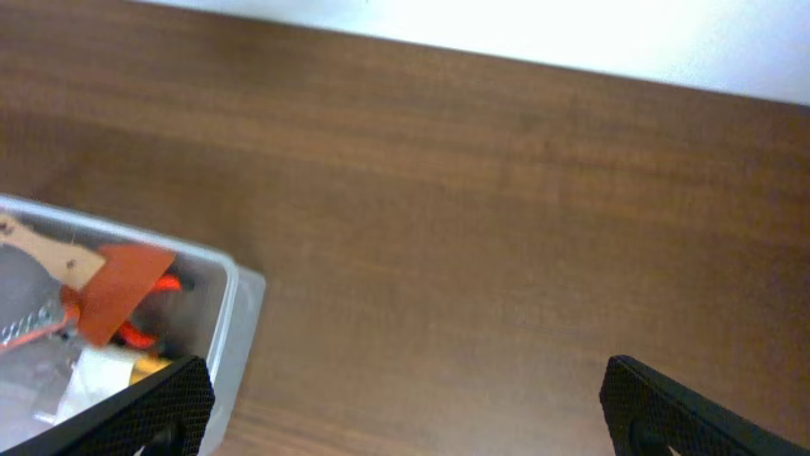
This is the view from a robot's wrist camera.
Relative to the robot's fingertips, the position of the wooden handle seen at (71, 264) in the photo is higher.
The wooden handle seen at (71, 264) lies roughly 42 cm from the fingertips.
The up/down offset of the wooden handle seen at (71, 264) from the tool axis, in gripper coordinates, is 12 cm down.
